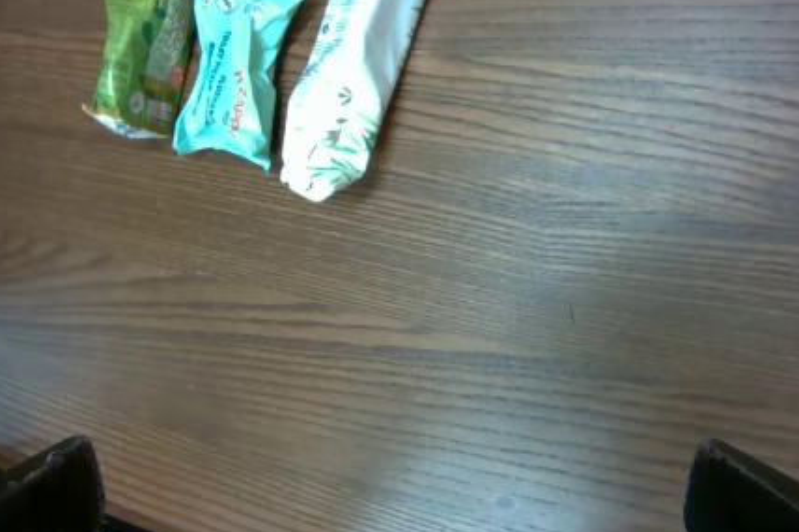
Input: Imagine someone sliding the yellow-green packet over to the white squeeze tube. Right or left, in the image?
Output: right
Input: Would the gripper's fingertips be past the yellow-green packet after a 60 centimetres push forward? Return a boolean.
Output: true
